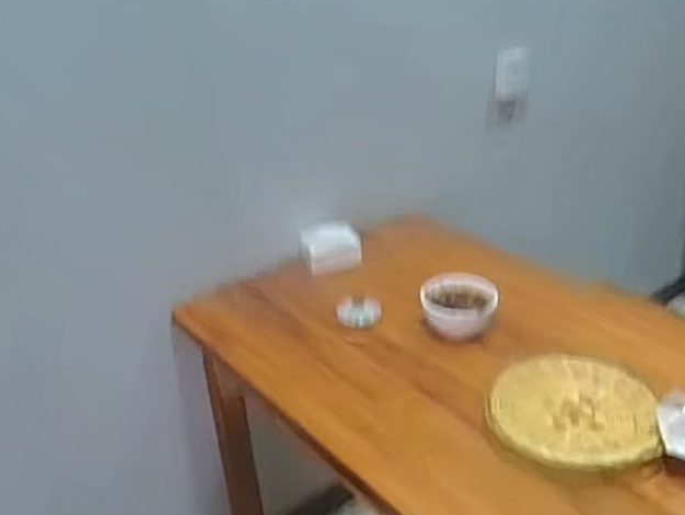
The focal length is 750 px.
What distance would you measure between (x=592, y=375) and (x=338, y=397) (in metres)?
0.365

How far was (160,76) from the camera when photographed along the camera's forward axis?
1.296 m

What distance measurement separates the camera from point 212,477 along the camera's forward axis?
1.499 m

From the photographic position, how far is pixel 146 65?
4.167 feet

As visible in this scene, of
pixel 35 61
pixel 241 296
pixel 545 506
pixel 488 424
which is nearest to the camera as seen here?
pixel 545 506

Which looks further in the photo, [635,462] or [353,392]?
[353,392]

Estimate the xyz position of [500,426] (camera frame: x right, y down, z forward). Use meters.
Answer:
(0.209, 0.224, 0.998)

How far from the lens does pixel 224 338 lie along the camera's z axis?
1221 mm

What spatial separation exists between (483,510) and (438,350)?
1.089 feet

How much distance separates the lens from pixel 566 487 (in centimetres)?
90.4

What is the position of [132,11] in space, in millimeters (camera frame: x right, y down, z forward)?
(-347, -407, 1227)

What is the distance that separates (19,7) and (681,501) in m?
1.094

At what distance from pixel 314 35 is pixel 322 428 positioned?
81.0cm

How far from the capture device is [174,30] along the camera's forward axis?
51.04 inches

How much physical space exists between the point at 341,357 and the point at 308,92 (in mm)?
597

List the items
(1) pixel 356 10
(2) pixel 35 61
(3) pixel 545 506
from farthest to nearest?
(1) pixel 356 10, (2) pixel 35 61, (3) pixel 545 506

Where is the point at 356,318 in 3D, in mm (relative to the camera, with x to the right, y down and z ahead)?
(23, 104, 1287)

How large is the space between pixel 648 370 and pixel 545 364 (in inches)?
5.58

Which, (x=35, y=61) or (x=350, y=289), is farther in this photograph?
(x=350, y=289)

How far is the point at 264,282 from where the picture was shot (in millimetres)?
1400

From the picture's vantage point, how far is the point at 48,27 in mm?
1114

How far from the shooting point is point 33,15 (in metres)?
1.093

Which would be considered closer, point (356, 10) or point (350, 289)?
point (350, 289)
